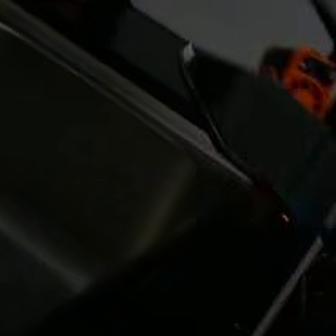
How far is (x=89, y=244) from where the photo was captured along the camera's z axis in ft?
2.057

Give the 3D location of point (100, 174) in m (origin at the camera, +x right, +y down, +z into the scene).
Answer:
(-0.058, 0.006, 0.610)

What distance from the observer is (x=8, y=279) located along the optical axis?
610mm

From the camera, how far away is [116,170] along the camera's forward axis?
1.989 ft

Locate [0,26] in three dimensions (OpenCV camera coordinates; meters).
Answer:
(-0.142, -0.124, 0.594)

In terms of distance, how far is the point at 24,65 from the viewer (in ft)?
1.972

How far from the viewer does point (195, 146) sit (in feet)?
1.920

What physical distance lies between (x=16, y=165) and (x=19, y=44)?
0.110 metres

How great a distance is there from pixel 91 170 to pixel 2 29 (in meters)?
0.145

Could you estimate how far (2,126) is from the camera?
619mm

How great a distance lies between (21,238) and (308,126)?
514 millimetres

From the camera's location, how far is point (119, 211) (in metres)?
0.613

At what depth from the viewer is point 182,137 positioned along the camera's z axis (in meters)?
0.589

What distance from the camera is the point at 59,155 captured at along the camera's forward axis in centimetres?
61.5

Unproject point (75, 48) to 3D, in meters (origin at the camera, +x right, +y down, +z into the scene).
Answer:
(-0.081, -0.109, 0.610)
